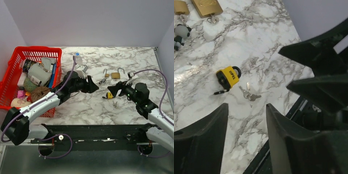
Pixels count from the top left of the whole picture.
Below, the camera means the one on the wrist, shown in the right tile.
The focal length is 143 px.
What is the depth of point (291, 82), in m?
0.183
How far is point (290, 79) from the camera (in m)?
0.523
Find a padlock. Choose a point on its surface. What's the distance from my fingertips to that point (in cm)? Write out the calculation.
Where the fingertips would meet: pixel (246, 106), depth ≈ 14.9 cm
Padlock: pixel (228, 77), depth ≈ 32.4 cm
Ahead = object depth - fingertip depth = 32.4 - 14.9 = 17.5 cm
Right of the fingertips ≈ -4.8 cm
Down from the fingertips ≈ -4.5 cm
Total distance = sqrt(ahead^2 + right^2 + down^2) = sqrt(17.5^2 + (-4.8)^2 + (-4.5)^2) = 18.7 cm
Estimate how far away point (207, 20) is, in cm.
34.7
